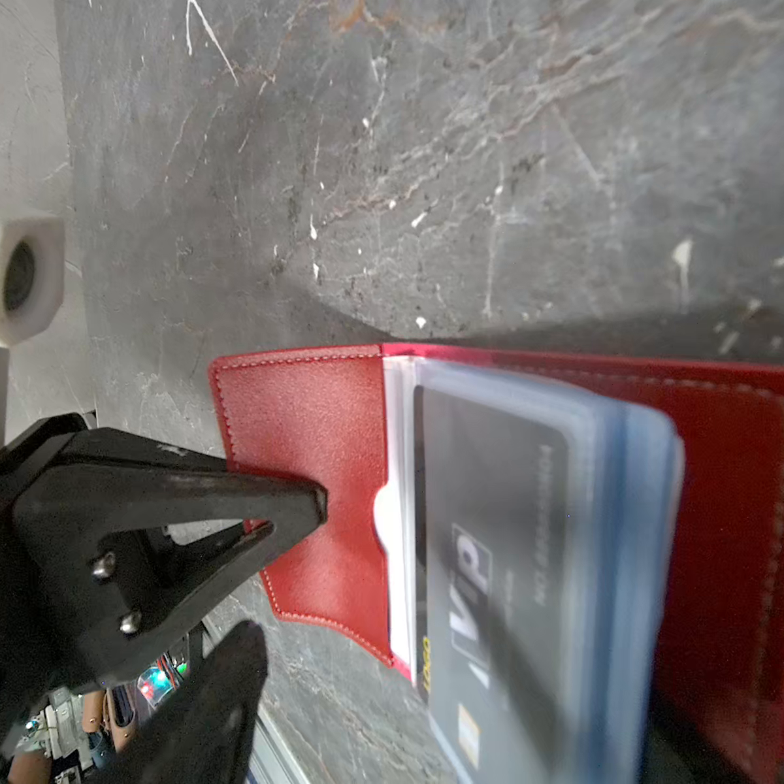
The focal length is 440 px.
am I lined up on the red card holder near (299,404) to within 0.02 metres
(yes/no) no
How much more forward travel do the fingers need to be level with the red card holder near (299,404)? Give it in m. No need to be exact. Just the number. 0.06
